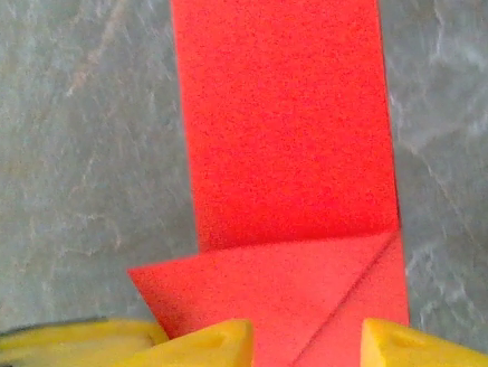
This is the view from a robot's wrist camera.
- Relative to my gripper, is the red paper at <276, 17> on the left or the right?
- left
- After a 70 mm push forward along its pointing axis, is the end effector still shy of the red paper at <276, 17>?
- yes
